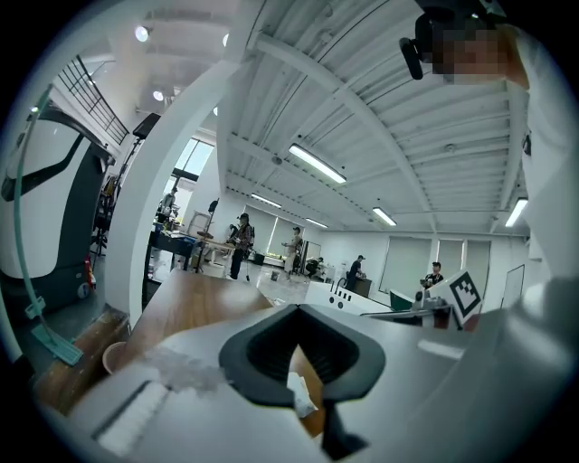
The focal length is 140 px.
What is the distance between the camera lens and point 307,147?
2.217 m

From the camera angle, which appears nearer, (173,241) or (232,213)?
(173,241)

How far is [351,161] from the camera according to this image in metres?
2.226

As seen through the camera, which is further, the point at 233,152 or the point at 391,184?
the point at 233,152

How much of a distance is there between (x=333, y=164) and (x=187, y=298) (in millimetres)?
2888

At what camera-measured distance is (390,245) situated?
4095mm

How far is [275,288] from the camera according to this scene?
3342 mm

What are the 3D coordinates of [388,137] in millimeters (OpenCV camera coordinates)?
(1250, -1279, 1353)

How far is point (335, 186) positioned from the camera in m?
3.227

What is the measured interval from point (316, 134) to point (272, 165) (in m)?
1.112

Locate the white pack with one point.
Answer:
[301, 394]

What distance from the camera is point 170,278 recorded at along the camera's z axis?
59.4 centimetres

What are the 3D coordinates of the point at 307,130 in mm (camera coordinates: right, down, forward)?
(218, -1643, 1836)

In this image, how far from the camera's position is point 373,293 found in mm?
3935

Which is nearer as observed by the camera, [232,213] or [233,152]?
[233,152]

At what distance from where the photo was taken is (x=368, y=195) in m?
3.148

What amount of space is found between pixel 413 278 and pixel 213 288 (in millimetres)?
4960

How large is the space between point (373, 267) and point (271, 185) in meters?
4.297
